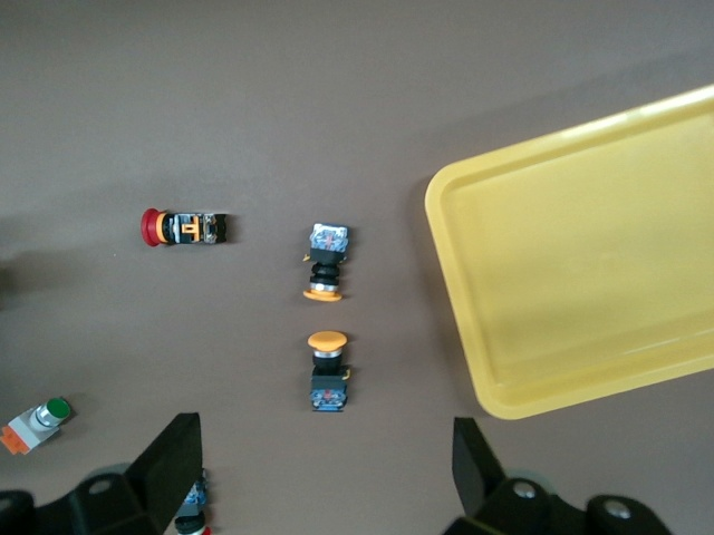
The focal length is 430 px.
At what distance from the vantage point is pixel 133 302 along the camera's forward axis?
466 millimetres

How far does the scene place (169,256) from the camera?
45.8 cm

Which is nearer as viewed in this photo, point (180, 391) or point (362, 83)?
point (362, 83)

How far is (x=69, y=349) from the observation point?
0.47 m

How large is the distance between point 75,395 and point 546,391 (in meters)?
0.52

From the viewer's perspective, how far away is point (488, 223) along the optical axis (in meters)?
0.44

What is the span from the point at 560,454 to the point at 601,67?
40.3 cm

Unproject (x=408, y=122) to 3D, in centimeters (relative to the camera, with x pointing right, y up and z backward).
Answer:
(4.9, 14.8, -43.2)

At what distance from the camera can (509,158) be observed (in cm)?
40.8

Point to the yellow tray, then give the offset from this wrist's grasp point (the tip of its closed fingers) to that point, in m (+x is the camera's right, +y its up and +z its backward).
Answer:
[580, 255], offset (0.237, 0.074, -0.275)

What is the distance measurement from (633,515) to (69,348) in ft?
1.77

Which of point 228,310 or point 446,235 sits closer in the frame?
point 446,235

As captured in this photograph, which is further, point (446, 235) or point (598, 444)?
point (598, 444)

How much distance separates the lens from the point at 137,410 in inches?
18.98

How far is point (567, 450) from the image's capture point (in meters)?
0.47

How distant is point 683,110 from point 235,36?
437 mm

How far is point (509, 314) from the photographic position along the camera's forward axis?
45.1cm

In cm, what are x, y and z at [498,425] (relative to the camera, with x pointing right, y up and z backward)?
(15.0, -17.0, -46.7)
